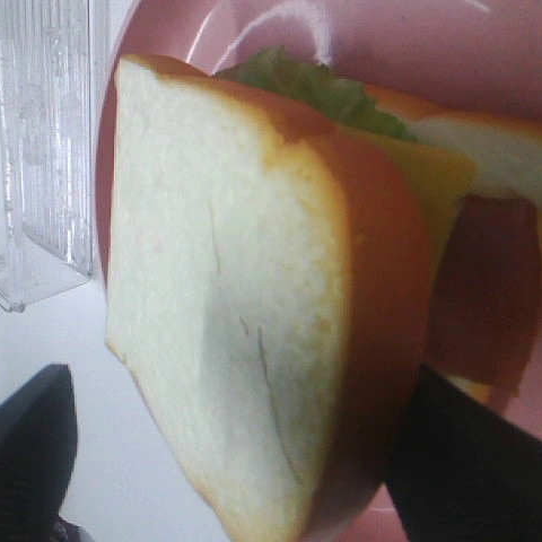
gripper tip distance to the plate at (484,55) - 10.5 cm.
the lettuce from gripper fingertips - 8.3 cm.
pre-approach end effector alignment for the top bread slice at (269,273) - Right 1.0 cm; up 3.2 cm.
